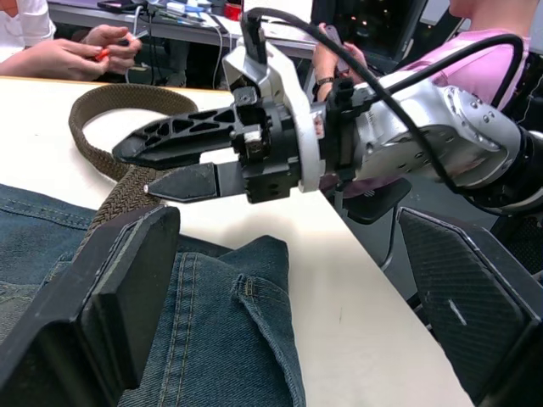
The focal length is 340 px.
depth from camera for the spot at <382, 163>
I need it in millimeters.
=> 216 mm
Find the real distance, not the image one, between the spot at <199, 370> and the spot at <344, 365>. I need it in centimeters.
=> 10.4 cm
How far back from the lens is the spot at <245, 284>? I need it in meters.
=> 0.217 m
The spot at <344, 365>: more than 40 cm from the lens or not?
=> No
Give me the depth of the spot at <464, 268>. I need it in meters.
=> 0.071 m
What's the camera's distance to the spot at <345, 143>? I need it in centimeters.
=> 21.0 cm
